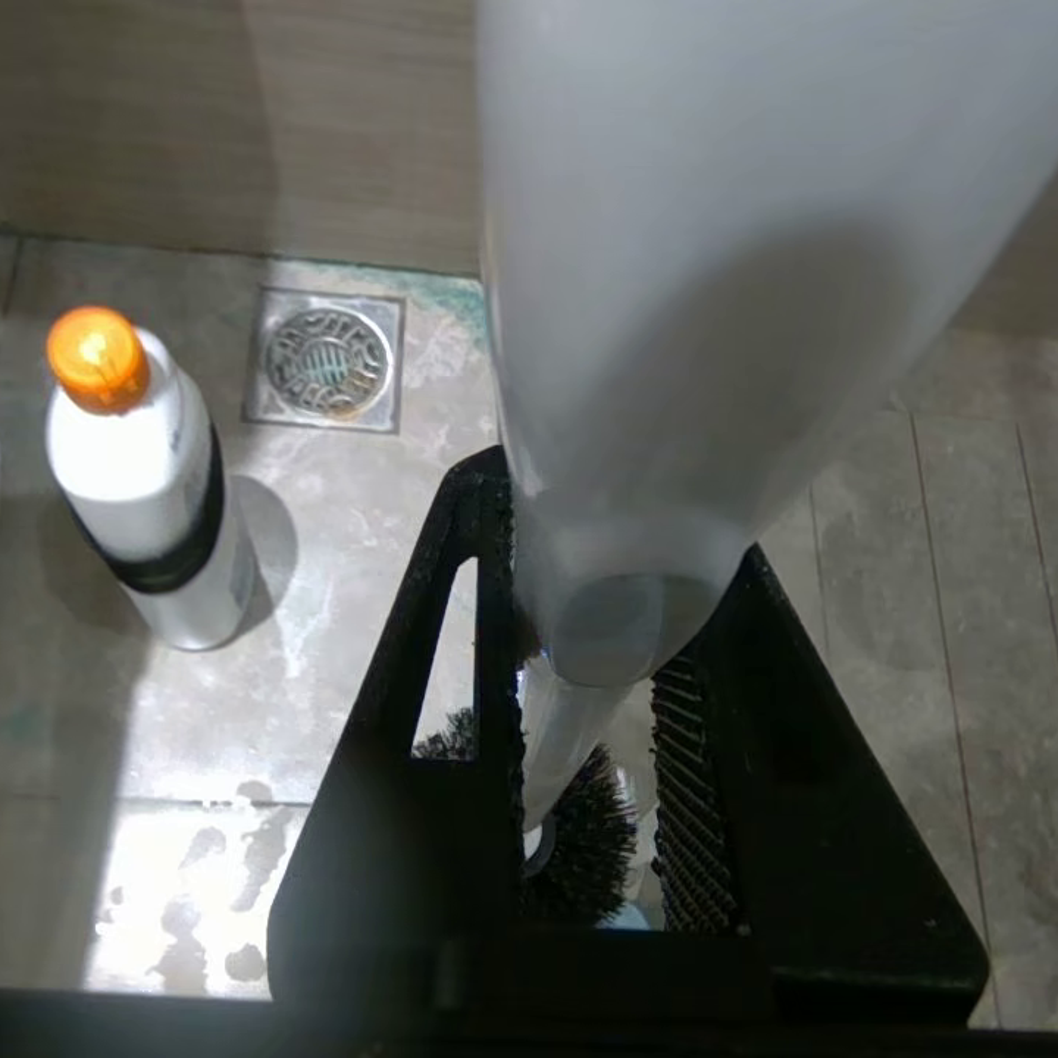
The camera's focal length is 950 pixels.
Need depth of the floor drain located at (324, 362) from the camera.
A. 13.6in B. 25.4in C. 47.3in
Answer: B. 25.4in
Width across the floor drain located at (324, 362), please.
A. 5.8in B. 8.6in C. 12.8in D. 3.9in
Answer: D. 3.9in
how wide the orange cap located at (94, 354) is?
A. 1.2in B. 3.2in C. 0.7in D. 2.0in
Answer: A. 1.2in
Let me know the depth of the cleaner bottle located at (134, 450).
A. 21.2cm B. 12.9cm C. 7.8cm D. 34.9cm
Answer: D. 34.9cm
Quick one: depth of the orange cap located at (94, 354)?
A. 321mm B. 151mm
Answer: A. 321mm
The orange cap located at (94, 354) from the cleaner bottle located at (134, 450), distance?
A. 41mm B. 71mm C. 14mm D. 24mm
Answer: A. 41mm
